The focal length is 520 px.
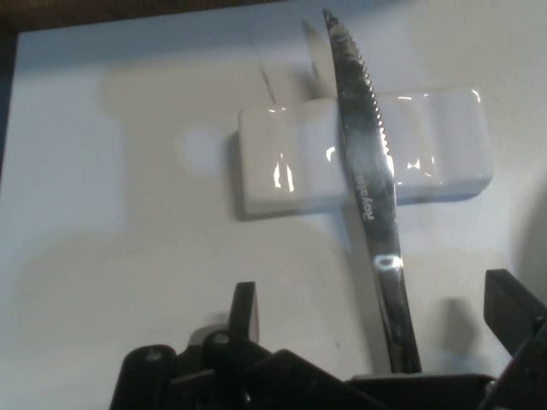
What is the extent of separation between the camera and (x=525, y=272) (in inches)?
8.37

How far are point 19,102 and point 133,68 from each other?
0.187 ft

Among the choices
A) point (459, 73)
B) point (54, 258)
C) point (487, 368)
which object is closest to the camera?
point (487, 368)

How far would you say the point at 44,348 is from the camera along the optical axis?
21.2 cm

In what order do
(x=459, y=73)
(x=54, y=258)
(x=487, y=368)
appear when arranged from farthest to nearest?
(x=459, y=73)
(x=54, y=258)
(x=487, y=368)

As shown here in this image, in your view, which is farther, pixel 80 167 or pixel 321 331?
pixel 80 167

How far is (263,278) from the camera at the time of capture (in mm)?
217

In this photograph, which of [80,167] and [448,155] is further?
[80,167]

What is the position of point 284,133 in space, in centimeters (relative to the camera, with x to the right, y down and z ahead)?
(0.4, -3.0, 21.8)

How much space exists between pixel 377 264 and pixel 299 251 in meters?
0.03

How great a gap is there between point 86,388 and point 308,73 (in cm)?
16.9

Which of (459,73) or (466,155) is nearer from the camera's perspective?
(466,155)

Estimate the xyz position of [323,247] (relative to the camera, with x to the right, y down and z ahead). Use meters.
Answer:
(0.021, 0.018, 0.220)

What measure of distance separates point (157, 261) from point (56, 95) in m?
0.10

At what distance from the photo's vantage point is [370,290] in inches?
8.39

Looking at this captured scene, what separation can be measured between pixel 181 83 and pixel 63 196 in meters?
0.08

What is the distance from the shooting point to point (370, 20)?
0.26 metres

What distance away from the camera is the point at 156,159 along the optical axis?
0.24 m

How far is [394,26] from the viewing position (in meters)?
0.26

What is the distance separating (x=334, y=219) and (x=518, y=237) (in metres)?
0.08

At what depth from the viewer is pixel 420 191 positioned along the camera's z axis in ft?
0.70

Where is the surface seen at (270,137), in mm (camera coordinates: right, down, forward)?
(-1, -29, 218)

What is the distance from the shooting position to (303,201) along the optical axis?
0.21m
